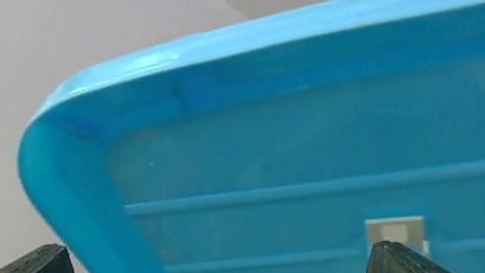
aim check on the blue lid at 217,171, tolerance 3cm
(yes/no) Answer: Yes.
From the fingertips, how far forward (along the gripper axis) is the blue lid at 217,171? Report lengths in centimetres. Answer: The blue lid at 217,171 is 4.6cm ahead.
